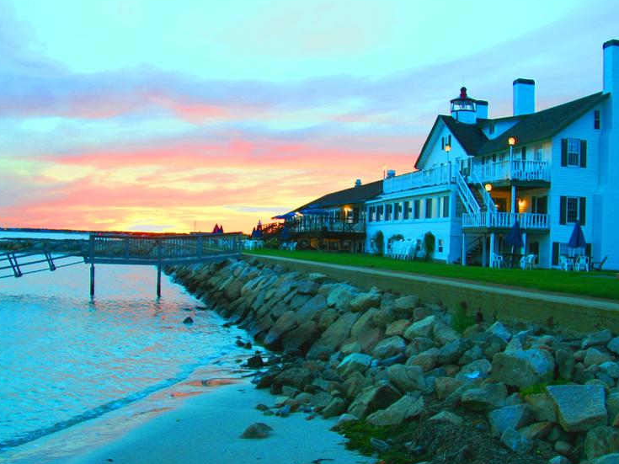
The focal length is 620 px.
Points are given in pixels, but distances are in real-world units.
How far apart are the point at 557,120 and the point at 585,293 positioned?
799 inches

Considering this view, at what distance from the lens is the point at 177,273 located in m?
55.1

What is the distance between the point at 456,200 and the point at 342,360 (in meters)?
21.5

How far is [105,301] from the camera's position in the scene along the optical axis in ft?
104

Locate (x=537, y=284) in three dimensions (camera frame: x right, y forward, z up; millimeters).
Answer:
(5325, 14379, -1219)

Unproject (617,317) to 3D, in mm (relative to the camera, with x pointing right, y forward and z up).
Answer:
(4178, 8327, -1165)

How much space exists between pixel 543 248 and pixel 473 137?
10333mm

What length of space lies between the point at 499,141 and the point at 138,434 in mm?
29113

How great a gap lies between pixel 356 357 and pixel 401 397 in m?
2.72

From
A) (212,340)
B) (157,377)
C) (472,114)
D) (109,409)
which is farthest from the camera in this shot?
(472,114)

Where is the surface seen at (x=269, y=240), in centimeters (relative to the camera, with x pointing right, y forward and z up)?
(-345, 5456, -74)

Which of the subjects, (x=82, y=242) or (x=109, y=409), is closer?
(x=109, y=409)

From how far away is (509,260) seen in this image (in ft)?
93.0

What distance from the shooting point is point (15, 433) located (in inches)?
373

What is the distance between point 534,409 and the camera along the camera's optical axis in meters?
6.80

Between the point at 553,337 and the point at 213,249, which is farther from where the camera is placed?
the point at 213,249

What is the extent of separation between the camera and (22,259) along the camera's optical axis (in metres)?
76.8

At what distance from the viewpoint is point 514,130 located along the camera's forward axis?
1338 inches

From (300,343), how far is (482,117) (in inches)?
1274

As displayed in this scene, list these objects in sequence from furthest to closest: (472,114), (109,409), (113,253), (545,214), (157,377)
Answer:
(472,114) > (113,253) > (545,214) > (157,377) > (109,409)

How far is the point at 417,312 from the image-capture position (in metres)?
13.0

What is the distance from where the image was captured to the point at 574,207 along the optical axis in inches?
1166

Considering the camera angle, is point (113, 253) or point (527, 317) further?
point (113, 253)
